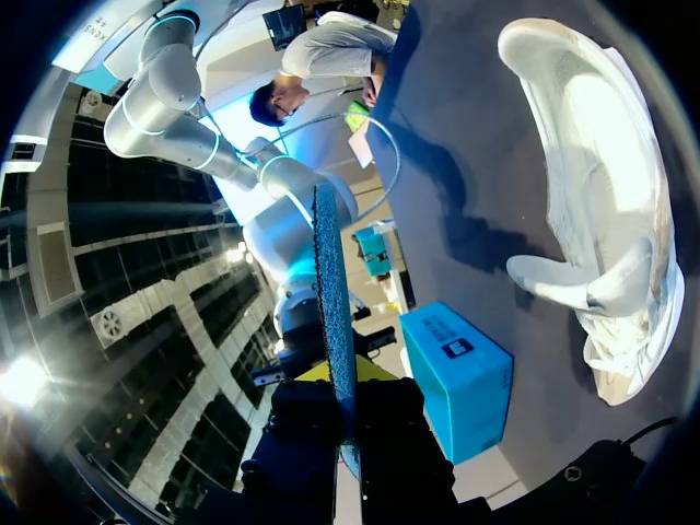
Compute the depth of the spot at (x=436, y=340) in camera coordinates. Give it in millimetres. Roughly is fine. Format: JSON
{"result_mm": 474}
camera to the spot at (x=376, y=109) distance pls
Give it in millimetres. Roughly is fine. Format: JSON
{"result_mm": 597}
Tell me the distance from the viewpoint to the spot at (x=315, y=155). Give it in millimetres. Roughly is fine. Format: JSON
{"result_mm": 1918}
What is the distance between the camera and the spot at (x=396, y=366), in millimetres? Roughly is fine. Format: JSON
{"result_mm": 2359}
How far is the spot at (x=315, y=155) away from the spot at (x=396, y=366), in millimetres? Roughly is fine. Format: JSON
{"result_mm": 2314}
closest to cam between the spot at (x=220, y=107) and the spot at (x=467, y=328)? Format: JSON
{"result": "spot at (x=467, y=328)"}
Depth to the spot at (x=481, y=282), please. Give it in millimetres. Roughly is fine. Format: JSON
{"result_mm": 389}
